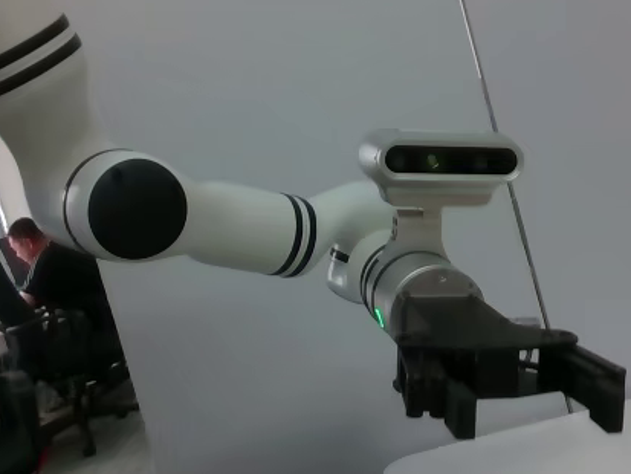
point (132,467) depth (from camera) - 309 centimeters
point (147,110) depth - 88 centimeters
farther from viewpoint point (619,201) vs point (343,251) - point (619,201)
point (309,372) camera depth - 91 centimeters
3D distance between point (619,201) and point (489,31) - 20 centimeters
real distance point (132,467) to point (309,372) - 234 centimeters
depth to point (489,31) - 85 centimeters
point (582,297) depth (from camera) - 88 centimeters
